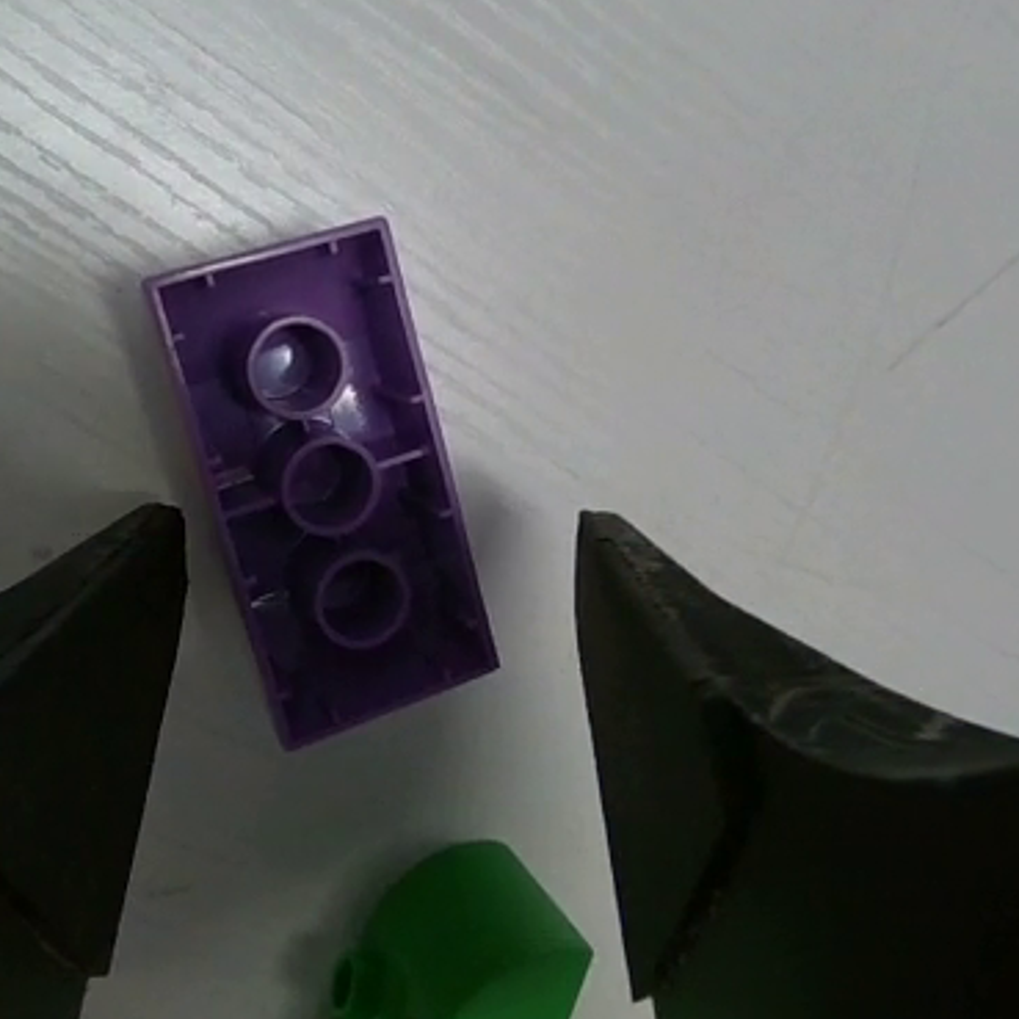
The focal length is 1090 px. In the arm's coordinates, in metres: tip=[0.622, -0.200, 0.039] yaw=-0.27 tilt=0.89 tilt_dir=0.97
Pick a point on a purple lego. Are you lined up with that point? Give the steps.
Purple lego: at (302, 376)
Where the gripper would land if lowered vertically: (373, 535)
Gap right in the image ≈ -0.010 m
Gap up in the image ≈ 0.022 m
Image right, in the arm's axes = (cos(yaw), sin(yaw)) = (cos(-0.27), sin(-0.27)) = (0.964, -0.267)
Image up, in the arm's axes = (-sin(yaw), cos(yaw)) = (0.267, 0.964)
Move = gap right × image right + gap up × image up = -0.010 × (0.964, -0.267) + 0.022 × (0.267, 0.964) = (-0.004, 0.024) m
New position = tip + move = (0.622, -0.200) + (-0.004, 0.024) = (0.618, -0.176) m
Distance to move = √((-0.004)² + 0.024²) = 0.024 m
Lined up (within 0.02 m)? 0.024 ≥ 0.02, so no
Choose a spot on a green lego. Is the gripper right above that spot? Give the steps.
Green lego: at (468, 962)
Where the gripper would land if lowered vertically: (373, 535)
Gap right in the image ≈ 0.011 m
Gap up in the image ≈ -0.059 m
Image right, in the arm's axes = (cos(yaw), sin(yaw)) = (cos(-0.27), sin(-0.27)) = (0.964, -0.267)
Image up, in the arm's axes = (-sin(yaw), cos(yaw)) = (0.267, 0.964)
Move = gap right × image right + gap up × image up = 0.011 × (0.964, -0.267) + (-0.059) × (0.267, 0.964) = (-0.005, -0.060) m
New position = tip + move = (0.622, -0.200) + (-0.005, -0.060) = (0.617, -0.260) m
Distance to move = √((-0.005)² + (-0.060)²) = 0.060 m
Lined up (within 0.02 m)? 0.060 ≥ 0.02, so no
